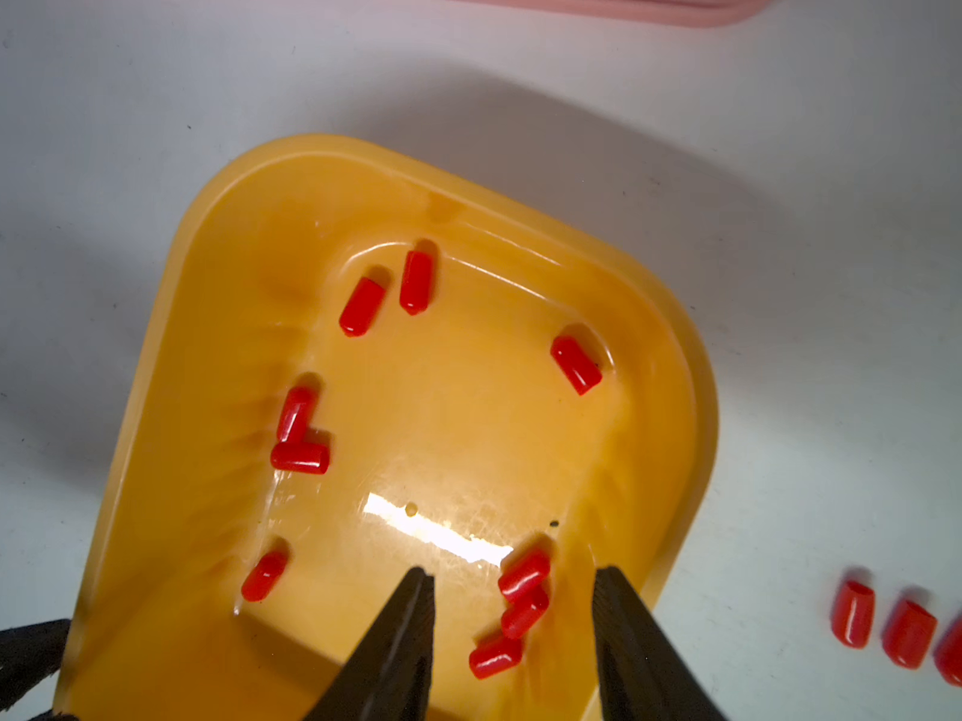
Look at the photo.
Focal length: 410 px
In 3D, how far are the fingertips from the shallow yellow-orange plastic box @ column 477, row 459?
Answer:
86 mm
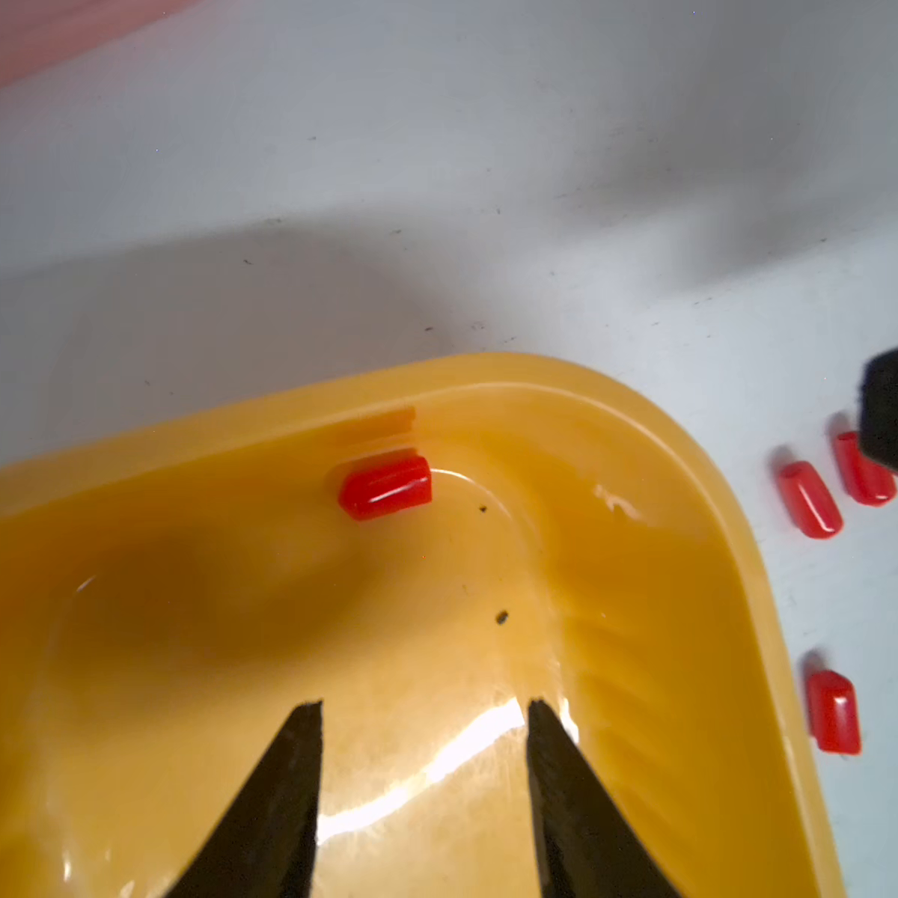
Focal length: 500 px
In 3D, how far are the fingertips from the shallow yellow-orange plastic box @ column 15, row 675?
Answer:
94 mm
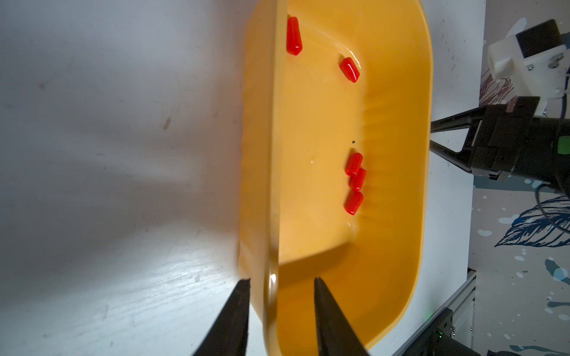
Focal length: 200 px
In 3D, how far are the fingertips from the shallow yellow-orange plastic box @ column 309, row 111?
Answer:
132 mm
